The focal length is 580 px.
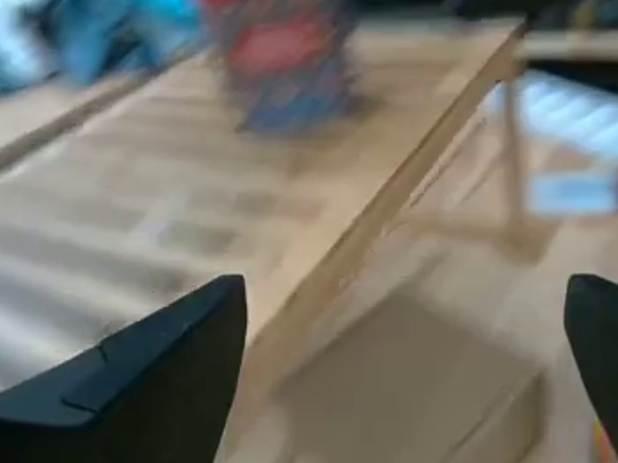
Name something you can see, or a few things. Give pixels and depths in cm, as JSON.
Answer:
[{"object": "shelf", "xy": [182, 219], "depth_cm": 26.8}, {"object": "red jar", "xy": [277, 31], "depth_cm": 27.3}, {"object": "plain cardboard box", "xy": [411, 398], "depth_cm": 30.0}]

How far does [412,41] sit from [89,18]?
1.102 metres

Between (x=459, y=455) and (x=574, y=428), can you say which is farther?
(x=574, y=428)

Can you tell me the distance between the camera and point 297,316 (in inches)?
8.36

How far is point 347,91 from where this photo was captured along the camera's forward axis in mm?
299

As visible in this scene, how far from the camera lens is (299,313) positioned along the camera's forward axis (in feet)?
0.699

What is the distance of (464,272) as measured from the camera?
447 millimetres

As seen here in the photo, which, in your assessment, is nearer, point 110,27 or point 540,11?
point 540,11

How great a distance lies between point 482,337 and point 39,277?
0.224 metres

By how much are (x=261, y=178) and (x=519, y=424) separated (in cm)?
18.4

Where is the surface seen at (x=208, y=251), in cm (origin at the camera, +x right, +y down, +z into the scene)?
(-4.1, 0.8, 24.4)

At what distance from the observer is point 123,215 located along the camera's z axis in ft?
0.933

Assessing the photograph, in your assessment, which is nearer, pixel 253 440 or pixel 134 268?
pixel 134 268

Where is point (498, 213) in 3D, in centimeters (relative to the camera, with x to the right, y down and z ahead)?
(16.6, -1.6, 49.5)

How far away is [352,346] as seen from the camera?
1.114 ft

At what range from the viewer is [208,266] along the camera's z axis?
0.235 metres

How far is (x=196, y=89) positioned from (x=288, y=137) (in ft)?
0.456

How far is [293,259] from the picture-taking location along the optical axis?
22.5 cm
